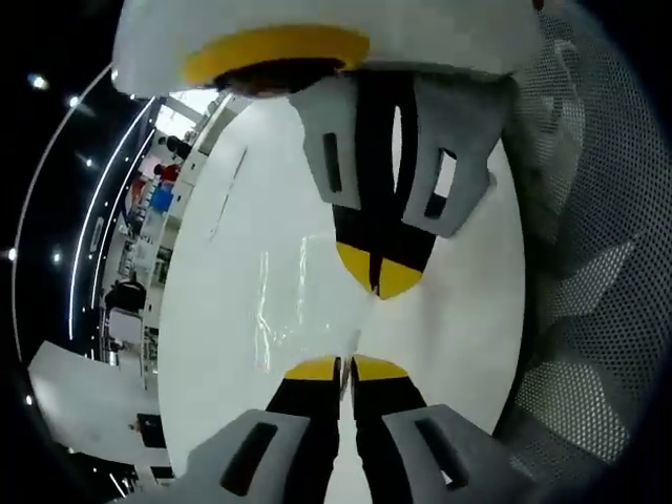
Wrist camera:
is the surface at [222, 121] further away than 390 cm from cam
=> no
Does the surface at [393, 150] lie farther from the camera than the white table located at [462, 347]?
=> yes
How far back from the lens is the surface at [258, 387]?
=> about 25.2 cm
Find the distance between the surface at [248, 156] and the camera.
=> about 52.6 cm
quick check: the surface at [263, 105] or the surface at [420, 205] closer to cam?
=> the surface at [420, 205]
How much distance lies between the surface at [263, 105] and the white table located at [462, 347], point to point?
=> about 91.7 cm
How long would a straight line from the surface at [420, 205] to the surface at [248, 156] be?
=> about 57.9 cm
